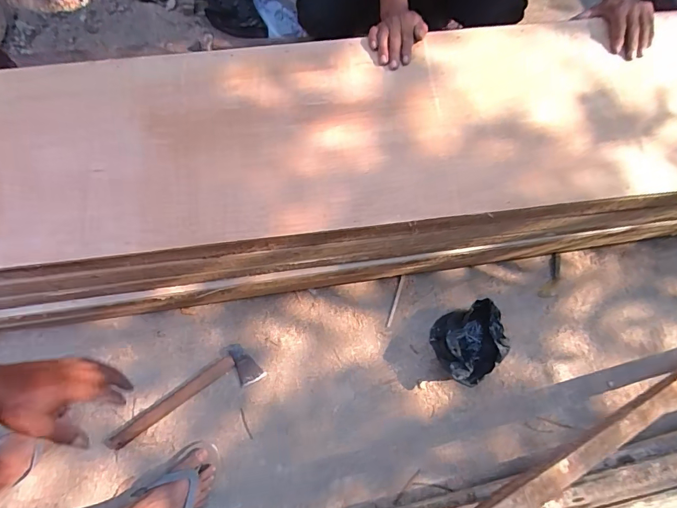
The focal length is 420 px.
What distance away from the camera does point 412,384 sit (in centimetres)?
102.3

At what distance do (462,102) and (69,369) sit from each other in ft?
2.486

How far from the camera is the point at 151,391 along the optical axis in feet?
3.172

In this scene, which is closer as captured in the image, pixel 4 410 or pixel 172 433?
pixel 4 410

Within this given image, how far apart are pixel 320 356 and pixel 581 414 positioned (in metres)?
0.660

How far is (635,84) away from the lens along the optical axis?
2.619ft

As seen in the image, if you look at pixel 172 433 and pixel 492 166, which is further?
pixel 172 433

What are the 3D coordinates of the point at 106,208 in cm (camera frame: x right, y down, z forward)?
(-39.6, -7.8, 71.7)

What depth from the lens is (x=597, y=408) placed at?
1.029 meters

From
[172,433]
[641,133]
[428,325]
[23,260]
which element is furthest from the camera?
[428,325]

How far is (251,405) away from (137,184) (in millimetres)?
552

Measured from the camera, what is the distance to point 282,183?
73.3 cm

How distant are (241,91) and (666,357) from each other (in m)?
1.198

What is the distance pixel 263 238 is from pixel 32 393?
36.8 centimetres

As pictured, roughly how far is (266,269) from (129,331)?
0.411 meters

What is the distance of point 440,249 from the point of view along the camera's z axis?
0.898m

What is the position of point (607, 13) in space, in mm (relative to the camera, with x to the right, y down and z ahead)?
(532, -475, 820)

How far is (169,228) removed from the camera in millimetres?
706

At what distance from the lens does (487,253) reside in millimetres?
977

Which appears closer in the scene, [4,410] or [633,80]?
[4,410]

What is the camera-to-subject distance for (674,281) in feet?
3.702

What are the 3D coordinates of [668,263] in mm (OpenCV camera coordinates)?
(907, 25, 1139)

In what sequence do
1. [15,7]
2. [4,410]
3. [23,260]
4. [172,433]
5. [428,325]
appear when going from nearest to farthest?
[4,410]
[23,260]
[172,433]
[428,325]
[15,7]
